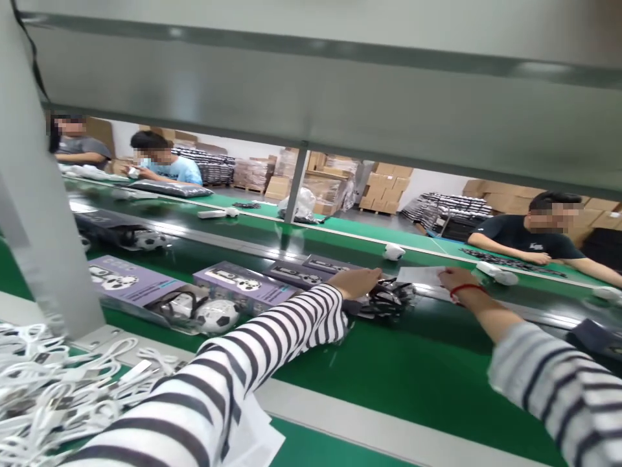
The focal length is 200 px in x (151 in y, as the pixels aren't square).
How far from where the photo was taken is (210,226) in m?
1.04

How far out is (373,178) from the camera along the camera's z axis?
4994 millimetres

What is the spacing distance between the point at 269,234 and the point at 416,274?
0.85 m

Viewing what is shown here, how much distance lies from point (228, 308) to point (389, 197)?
552.7 centimetres

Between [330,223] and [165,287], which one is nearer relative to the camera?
[165,287]

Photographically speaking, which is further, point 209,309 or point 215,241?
point 215,241

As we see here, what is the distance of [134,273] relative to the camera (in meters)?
0.40

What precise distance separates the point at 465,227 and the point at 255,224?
3.58 m

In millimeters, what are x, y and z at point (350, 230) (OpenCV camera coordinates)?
(252, -30, 1286)

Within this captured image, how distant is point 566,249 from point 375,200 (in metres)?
4.21

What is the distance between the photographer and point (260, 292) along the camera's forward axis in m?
0.38

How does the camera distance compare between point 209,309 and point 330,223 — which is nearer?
point 209,309

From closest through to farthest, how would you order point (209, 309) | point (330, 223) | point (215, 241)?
point (209, 309) < point (215, 241) < point (330, 223)

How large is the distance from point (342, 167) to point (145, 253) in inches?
200.24

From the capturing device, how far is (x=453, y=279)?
373 mm

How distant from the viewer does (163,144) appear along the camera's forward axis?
5.101 feet

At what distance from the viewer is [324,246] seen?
1082mm

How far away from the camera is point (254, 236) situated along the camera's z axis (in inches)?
43.40

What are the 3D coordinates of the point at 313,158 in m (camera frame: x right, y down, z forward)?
(0.072, -2.013, 4.118)

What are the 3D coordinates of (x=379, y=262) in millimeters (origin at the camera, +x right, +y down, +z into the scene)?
(278, 154, 802)

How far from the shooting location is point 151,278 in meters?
0.39

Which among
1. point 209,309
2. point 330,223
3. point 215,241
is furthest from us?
point 330,223

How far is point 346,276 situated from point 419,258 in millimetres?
599
